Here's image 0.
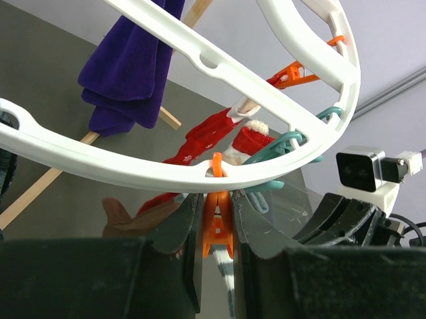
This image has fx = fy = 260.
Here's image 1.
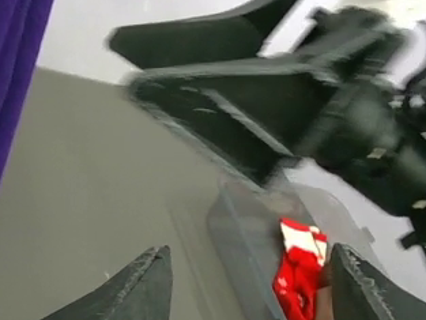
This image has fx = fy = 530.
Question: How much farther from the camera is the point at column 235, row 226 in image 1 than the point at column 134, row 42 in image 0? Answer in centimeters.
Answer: 46.6cm.

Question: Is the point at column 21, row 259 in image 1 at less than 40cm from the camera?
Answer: No.

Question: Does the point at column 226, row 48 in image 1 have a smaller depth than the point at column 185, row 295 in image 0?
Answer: No.

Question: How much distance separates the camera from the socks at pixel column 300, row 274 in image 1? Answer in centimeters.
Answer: 85.9cm.

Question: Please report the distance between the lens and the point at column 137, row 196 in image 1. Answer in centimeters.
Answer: 80.3cm.

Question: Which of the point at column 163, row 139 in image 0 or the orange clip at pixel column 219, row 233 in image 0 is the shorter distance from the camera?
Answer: The orange clip at pixel column 219, row 233 in image 0.

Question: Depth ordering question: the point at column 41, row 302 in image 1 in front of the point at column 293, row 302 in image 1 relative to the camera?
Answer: Yes.

